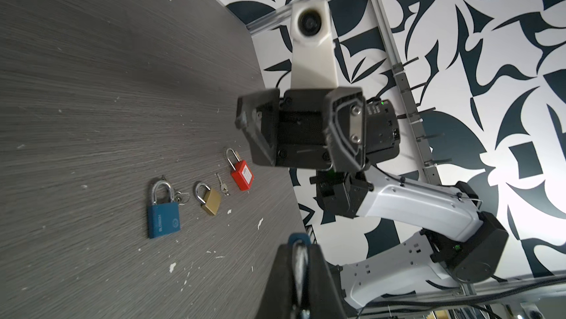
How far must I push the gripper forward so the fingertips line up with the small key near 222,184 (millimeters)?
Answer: 264 mm.
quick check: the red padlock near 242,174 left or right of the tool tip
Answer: Pretty sure it's left.
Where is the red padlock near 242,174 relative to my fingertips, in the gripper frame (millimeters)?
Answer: In the end effector's frame, the offset from the fingertips to the red padlock near 242,174 is 106 mm left, 182 mm down and 301 mm forward.
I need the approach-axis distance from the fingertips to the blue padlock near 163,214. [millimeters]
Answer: 136 mm ahead.
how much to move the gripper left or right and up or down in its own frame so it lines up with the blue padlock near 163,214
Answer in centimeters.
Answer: To line the gripper up with the blue padlock near 163,214 in its own frame, it should move 15.9 cm left and 11.3 cm down.
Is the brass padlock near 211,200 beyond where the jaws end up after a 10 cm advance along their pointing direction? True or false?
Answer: true
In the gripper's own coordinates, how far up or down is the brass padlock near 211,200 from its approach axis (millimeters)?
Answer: The up/down move of the end effector in its own frame that lines it up with the brass padlock near 211,200 is 164 mm down.
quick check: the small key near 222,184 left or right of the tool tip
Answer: From what I can see, left.
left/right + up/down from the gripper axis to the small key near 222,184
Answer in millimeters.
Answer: The sideways and vertical offset from the gripper's axis to the small key near 222,184 is 134 mm left and 175 mm down.
